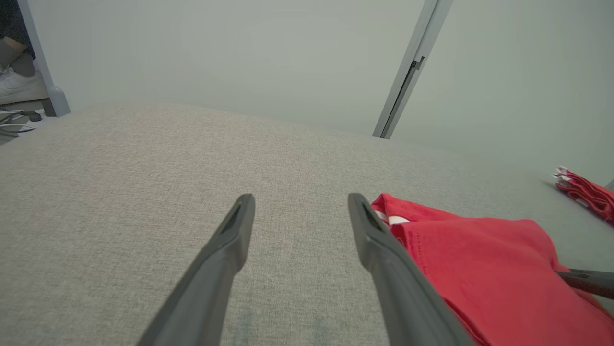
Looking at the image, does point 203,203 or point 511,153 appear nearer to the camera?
point 203,203

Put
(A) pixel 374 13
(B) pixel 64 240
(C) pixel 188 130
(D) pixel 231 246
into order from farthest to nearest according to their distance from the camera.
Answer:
(A) pixel 374 13
(C) pixel 188 130
(B) pixel 64 240
(D) pixel 231 246

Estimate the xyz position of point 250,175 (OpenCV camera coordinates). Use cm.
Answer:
(-6.4, -0.9, 26.3)

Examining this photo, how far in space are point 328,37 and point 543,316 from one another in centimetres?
66.7

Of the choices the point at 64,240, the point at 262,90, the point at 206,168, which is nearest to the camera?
the point at 64,240

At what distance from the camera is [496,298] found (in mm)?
165

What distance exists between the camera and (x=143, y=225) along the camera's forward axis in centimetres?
18.9

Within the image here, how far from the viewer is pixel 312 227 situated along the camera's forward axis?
22.0 cm

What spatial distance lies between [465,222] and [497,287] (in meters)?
0.06

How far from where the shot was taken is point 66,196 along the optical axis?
0.20 metres

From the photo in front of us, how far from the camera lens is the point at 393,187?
0.980ft

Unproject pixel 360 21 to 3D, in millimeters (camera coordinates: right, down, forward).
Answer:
(135, -412, 591)

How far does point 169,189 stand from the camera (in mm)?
224

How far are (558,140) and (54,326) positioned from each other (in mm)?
1254

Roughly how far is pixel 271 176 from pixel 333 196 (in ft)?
0.24

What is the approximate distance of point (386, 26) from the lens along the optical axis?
59.8 centimetres

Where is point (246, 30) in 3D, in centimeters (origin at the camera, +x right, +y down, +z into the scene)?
(-15.4, -39.2, 59.3)

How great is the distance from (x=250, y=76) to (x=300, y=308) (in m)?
0.65

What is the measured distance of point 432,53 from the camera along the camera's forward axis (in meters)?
0.65

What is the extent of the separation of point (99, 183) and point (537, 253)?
417mm

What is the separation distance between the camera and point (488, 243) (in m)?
0.20

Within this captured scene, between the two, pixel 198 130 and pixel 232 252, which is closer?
pixel 232 252

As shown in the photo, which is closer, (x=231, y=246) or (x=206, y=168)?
(x=231, y=246)
